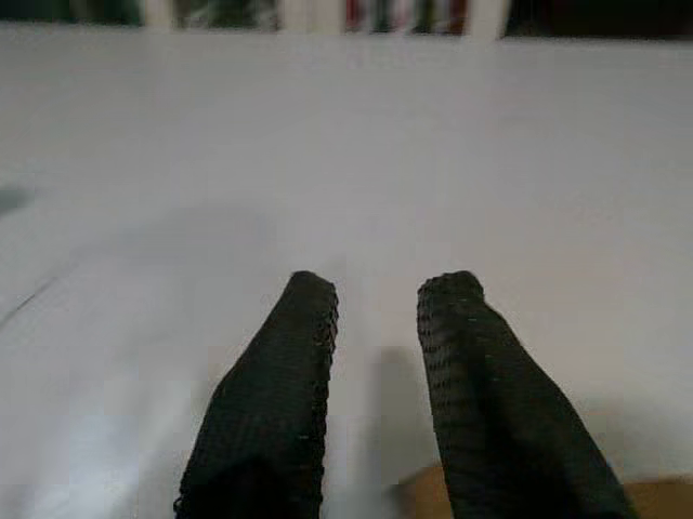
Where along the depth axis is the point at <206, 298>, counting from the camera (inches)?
about 6.7 inches

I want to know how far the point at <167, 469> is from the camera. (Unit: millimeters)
about 118 millimeters

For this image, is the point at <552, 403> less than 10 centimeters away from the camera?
yes

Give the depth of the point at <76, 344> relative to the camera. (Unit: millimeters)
about 155 millimeters

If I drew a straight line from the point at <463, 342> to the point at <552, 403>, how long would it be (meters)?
about 0.016 meters

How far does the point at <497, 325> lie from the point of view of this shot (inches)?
about 2.9 inches

